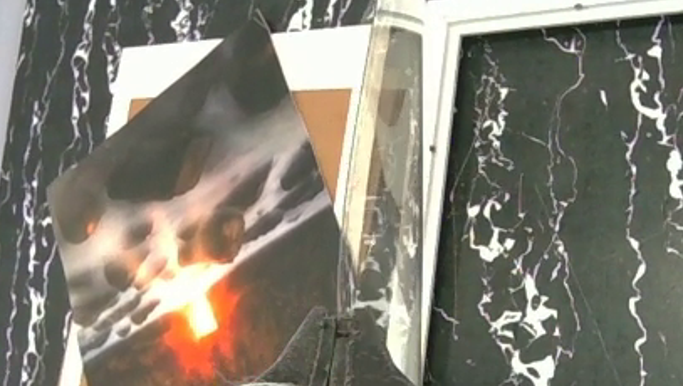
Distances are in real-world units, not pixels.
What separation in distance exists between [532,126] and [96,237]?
42.1 centimetres

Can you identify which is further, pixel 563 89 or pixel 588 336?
pixel 563 89

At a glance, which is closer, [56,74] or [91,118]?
[91,118]

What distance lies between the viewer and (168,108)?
666 mm

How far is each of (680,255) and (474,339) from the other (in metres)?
0.14

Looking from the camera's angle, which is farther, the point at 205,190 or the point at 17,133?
the point at 17,133

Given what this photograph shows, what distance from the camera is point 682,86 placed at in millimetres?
422

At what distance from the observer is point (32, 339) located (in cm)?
71.3

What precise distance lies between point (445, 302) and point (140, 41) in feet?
1.35

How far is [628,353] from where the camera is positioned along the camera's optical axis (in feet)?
1.33

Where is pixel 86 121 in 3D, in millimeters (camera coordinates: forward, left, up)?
(734, 250, 69)

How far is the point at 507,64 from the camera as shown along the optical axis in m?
0.49

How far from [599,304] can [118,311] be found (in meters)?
0.42

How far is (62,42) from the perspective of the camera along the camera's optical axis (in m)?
0.79

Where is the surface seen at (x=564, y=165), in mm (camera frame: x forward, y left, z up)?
(452, -140, 17)

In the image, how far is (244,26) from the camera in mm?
638

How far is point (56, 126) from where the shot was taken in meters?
0.76
